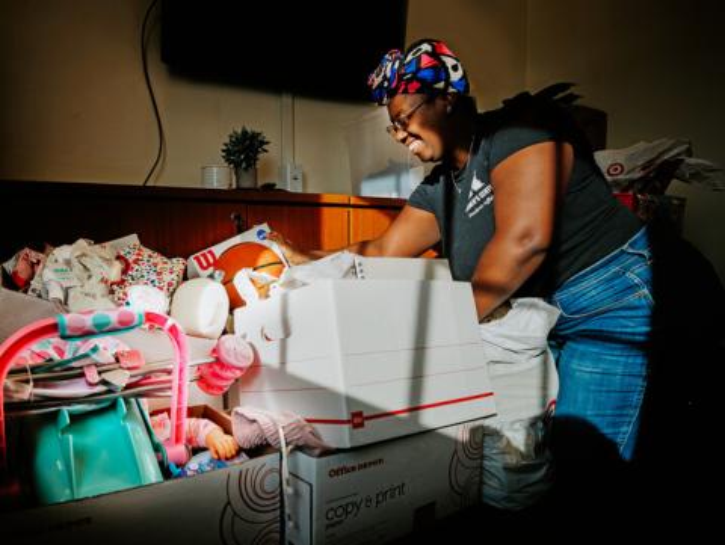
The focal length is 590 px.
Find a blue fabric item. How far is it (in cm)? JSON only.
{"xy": [604, 343], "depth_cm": 132.5}
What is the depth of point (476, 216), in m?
1.463
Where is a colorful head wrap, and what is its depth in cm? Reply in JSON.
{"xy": [419, 71], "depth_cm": 143.7}
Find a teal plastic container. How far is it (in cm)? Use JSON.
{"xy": [91, 452], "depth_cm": 100.7}
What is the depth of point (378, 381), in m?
1.056
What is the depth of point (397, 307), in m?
1.111
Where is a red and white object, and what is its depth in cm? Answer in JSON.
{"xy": [367, 358], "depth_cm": 105.5}
